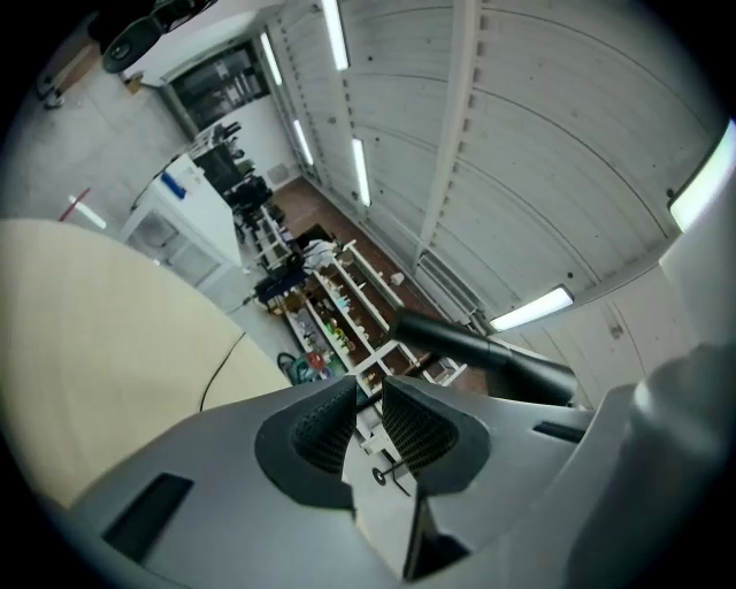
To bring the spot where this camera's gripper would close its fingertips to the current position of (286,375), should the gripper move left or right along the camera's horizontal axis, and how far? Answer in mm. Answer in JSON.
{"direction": "left", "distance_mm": 981}

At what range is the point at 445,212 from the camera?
208.2cm

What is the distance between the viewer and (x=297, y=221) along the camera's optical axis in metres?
4.38

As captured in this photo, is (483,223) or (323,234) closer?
(483,223)

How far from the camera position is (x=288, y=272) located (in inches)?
89.68

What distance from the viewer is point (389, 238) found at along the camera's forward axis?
3943 millimetres

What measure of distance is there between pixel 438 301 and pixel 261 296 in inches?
119.98

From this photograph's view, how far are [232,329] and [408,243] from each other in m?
3.33

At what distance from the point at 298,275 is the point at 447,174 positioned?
7.576 ft

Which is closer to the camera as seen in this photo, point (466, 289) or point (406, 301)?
point (466, 289)

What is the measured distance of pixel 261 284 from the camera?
7.500 ft

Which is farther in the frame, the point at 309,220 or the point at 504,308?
the point at 309,220

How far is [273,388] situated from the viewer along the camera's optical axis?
0.50 m

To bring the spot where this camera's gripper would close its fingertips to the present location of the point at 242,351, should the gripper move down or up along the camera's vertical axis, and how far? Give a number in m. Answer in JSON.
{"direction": "down", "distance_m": 0.141}

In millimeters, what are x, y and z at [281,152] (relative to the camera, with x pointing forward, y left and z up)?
(3763, 2511, 3992)

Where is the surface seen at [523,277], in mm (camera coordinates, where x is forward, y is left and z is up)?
(1592, -1773, 173)

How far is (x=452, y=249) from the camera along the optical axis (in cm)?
243.1

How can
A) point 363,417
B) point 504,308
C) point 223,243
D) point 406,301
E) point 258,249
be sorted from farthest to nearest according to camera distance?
point 258,249 → point 406,301 → point 363,417 → point 504,308 → point 223,243

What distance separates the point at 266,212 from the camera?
3886mm

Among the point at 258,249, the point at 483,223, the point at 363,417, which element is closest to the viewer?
the point at 483,223

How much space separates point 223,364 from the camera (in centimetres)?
36.7

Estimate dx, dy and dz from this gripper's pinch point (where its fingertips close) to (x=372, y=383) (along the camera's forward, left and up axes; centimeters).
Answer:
(241.0, -2.8, -137.7)

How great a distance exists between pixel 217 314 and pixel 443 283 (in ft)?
9.45

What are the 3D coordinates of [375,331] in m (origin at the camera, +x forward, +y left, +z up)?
(3.099, -0.105, -0.716)

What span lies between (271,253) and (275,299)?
2.09 meters

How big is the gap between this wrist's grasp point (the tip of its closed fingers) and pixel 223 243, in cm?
110.3

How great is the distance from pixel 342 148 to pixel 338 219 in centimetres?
177.9
